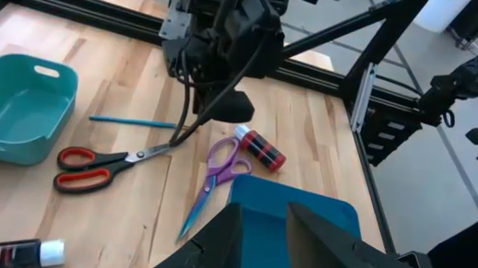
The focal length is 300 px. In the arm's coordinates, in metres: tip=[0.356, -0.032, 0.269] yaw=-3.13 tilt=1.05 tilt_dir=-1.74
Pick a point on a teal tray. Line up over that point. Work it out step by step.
Teal tray: pixel (270, 255)
Spot straight below the gripper: below the picture
Error right in the picture ≈ 0.125 m
Error up in the picture ≈ 0.105 m
Picture right, in the arm's axes = (cos(yaw), sin(yaw)) = (cos(-3.13), sin(-3.13)) = (-1.000, -0.012)
Picture up, in the arm's axes = (-sin(yaw), cos(yaw)) = (0.012, -1.000)
Move = error right × picture right + error up × picture up = 0.125 × (-1.000, -0.012) + 0.105 × (0.012, -1.000) = (-0.124, -0.106) m
Goal = tip + move = (0.356, -0.032) + (-0.124, -0.106) = (0.232, -0.138) m
Length of the move = √((-0.124)² + (-0.106)²) = 0.163 m
Lined up already (within 0.02 m)? 0.163 ≥ 0.02, so no
